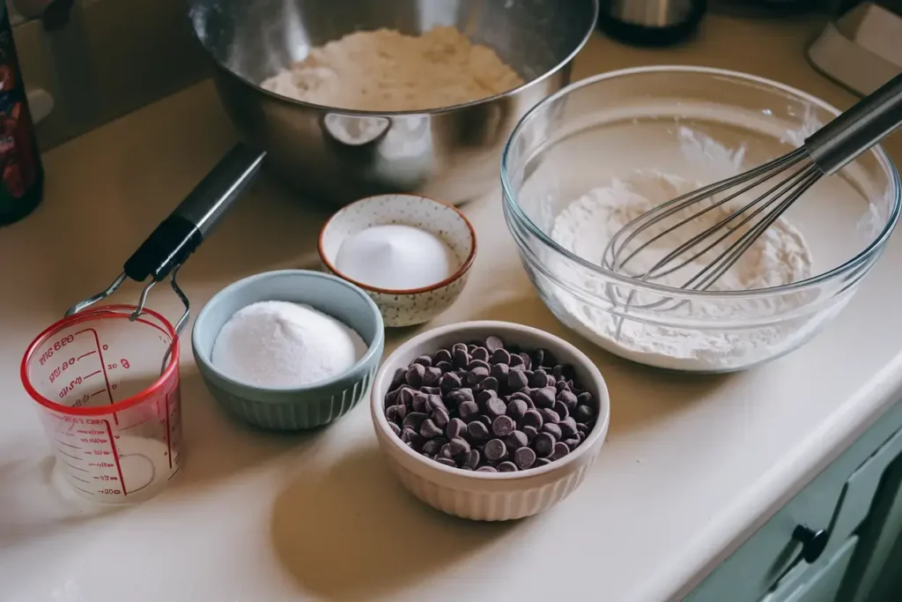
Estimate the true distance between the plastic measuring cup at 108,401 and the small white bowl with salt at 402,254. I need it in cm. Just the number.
19.1
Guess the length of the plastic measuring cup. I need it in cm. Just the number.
10.5
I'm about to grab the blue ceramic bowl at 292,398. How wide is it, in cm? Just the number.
10.3
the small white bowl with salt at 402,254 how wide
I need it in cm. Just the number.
9.3
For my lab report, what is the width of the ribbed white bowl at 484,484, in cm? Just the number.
11.7
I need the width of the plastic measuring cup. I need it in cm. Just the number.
7.4
